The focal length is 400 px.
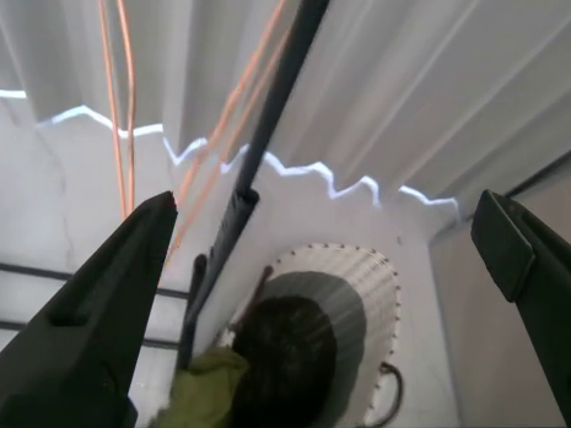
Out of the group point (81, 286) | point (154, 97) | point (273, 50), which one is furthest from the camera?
point (154, 97)

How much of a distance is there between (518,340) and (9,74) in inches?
67.30

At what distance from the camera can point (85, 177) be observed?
123.4 cm

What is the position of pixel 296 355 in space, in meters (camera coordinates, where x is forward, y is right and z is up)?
(1.136, 0.033, -0.406)

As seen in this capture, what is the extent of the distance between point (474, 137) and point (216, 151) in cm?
85.7

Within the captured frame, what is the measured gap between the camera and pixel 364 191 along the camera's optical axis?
5.070ft

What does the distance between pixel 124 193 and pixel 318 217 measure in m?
0.652

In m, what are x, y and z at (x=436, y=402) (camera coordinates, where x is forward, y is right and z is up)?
(1.250, 0.487, -0.608)

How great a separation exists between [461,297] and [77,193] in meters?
1.289

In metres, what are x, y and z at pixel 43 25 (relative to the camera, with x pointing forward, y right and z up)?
(1.026, -0.623, 0.489)

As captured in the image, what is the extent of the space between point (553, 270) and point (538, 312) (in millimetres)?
18

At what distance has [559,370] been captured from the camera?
0.138m

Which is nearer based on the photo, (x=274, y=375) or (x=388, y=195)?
(x=274, y=375)

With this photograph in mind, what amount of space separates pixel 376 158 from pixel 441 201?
0.463m

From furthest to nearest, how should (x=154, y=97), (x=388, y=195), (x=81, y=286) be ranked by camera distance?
(x=388, y=195) → (x=154, y=97) → (x=81, y=286)

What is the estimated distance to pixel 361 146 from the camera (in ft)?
4.274

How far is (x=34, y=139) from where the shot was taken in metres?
1.237

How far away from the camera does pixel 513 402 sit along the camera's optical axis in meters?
1.094

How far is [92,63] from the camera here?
1.142 meters

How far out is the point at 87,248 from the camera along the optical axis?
1.141m

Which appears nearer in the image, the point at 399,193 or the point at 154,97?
the point at 154,97

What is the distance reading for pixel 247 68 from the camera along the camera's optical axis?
3.509ft
